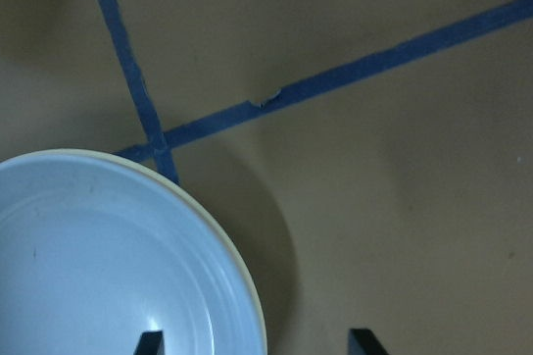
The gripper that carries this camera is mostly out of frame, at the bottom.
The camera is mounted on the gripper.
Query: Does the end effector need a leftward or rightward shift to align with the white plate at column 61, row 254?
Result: Left
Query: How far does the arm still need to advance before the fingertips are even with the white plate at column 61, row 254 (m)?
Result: 0.10 meters
